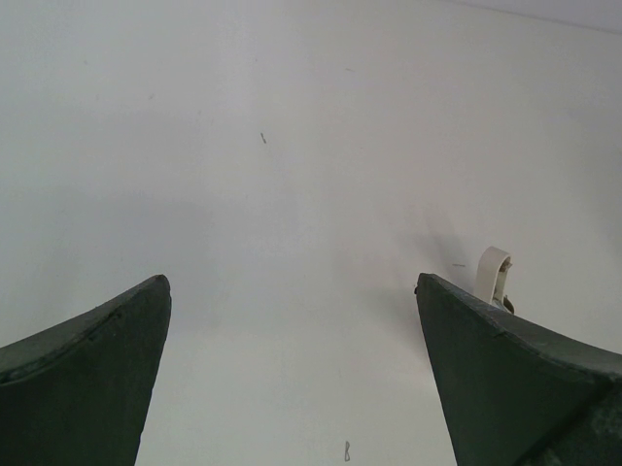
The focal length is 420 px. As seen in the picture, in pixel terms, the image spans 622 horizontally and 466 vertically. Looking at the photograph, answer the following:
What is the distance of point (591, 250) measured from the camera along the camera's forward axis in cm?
43.3

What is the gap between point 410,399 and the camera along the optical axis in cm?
31.1

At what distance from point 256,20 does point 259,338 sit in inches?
14.43

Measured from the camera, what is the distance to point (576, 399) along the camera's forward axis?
2.58 inches

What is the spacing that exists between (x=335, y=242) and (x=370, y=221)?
0.042 metres

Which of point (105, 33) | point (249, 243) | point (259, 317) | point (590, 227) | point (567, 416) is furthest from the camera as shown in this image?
point (590, 227)

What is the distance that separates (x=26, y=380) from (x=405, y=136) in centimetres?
42.6

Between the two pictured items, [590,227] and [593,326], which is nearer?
[593,326]

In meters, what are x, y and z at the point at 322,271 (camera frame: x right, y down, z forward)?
(0.009, 0.031, 0.345)

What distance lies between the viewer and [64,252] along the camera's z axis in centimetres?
29.9

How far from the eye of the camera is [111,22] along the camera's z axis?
42.3cm

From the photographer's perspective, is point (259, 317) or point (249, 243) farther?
point (249, 243)

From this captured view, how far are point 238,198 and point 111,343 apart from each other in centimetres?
26.6

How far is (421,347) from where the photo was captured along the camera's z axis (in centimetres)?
33.4

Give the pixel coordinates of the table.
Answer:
(347, 450)

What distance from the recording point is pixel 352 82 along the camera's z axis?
46.9 centimetres

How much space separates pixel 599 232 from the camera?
1.470ft

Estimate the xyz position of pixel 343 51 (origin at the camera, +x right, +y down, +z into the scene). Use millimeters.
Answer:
(37, -211, 490)
